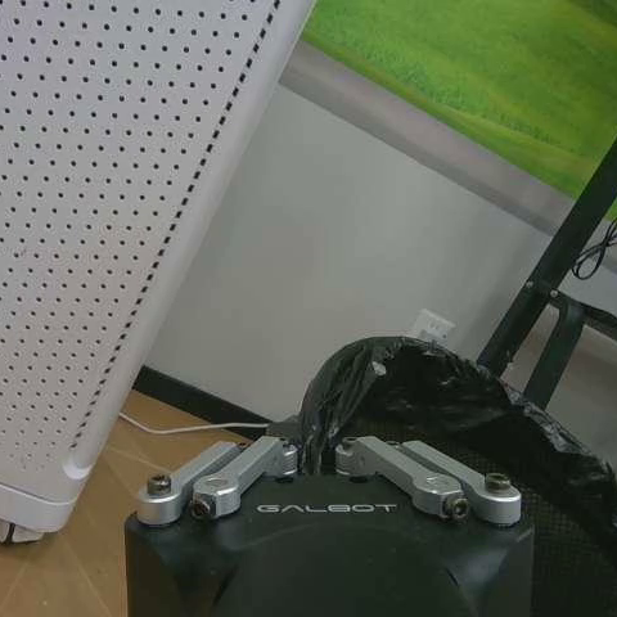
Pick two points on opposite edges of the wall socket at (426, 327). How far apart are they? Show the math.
Real size ≈ 7.6 cm
Edge pixels: (416, 322), (447, 337)
Apparent size = √((447 - 416)² + (337 - 322)²) = 34 px
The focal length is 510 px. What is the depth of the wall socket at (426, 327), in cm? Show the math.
Depth = focal length · real size / apparent size = 510 · 7.6 / 34 = 114.0 cm
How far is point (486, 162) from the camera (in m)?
1.017
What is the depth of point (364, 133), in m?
0.985
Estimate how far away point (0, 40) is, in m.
0.436
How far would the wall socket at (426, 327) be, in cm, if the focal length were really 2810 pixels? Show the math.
Depth = focal length · real size / apparent size = 2810 · 7.6 / 34 = 628.1 cm
